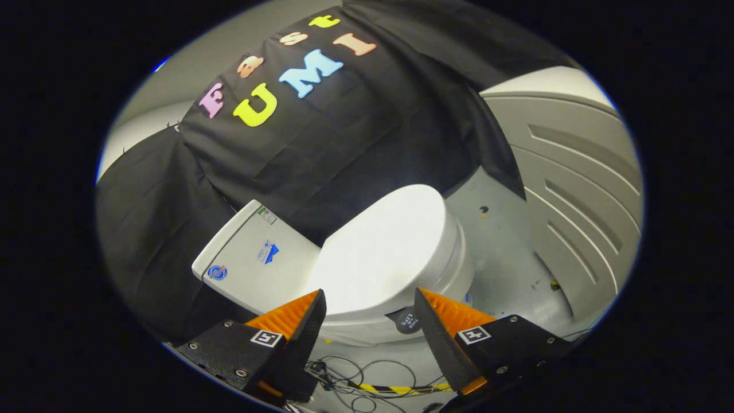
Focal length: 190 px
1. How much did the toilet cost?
I can't tell from the photo.
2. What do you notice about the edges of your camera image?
They're black, outside a round fisheye view.
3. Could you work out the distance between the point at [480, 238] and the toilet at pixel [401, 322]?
About 0.639 meters.
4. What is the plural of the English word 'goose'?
Geese.
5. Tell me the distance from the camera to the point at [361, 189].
1.116 meters from the camera.
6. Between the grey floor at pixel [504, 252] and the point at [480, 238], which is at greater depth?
My answer is the point at [480, 238].
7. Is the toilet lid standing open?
No, the toilet lid is closed.
